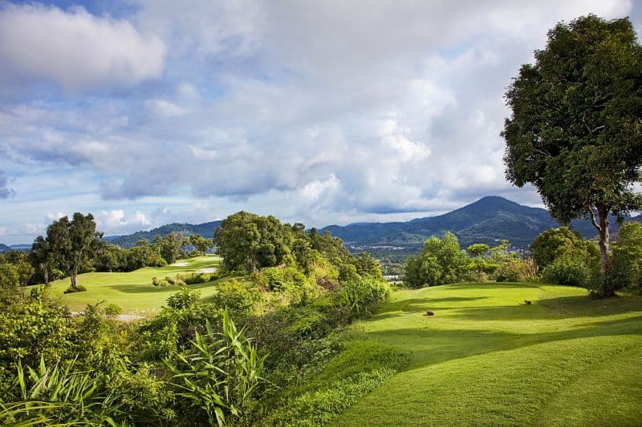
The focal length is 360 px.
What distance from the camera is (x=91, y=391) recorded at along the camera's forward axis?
17.2ft

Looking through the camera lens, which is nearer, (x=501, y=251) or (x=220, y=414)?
(x=220, y=414)

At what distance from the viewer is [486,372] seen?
5.66m

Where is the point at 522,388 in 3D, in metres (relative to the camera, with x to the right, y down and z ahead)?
(2.77, 2.42, 4.93)

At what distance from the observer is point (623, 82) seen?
10055 mm

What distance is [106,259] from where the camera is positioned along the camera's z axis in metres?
57.2

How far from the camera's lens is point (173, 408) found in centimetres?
614

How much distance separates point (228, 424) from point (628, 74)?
13.4m

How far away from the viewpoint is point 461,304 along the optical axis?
13195 mm

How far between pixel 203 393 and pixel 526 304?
11.1m

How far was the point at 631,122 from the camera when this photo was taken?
9789mm

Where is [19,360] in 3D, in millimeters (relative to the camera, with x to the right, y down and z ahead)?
(-4930, 2403, 5852)

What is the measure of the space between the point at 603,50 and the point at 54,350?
15.3 meters

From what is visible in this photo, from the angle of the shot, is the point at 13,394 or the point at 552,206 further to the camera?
the point at 552,206

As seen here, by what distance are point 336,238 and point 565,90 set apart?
56.7 meters

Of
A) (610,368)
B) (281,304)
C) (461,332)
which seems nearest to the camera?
(610,368)

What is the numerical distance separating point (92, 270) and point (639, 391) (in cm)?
6484

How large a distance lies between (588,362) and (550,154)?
9.06m

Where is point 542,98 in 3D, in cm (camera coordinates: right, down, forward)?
(772, -399, 1244)

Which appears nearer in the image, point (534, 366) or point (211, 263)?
point (534, 366)

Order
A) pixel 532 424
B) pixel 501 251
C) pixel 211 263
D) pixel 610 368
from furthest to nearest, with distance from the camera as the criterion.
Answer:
pixel 211 263 → pixel 501 251 → pixel 610 368 → pixel 532 424

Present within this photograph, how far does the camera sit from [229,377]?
614 centimetres

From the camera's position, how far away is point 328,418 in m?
5.52
